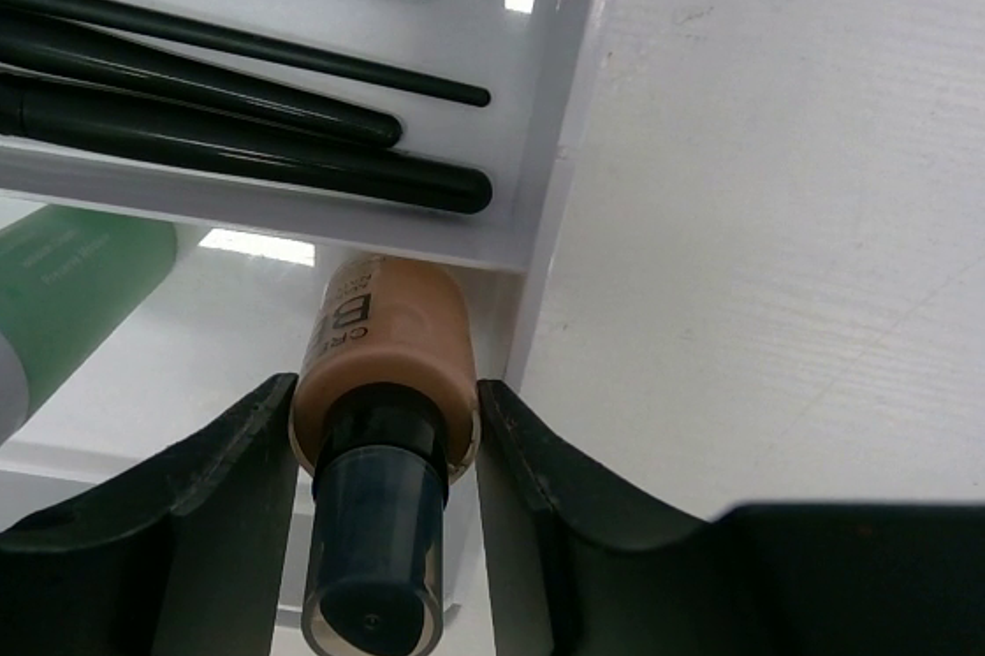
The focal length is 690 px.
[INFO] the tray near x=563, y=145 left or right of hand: right
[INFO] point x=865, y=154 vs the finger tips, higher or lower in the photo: higher
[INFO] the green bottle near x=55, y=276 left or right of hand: left
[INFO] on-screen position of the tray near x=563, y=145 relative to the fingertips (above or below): above
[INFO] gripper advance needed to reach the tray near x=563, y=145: 47 millimeters
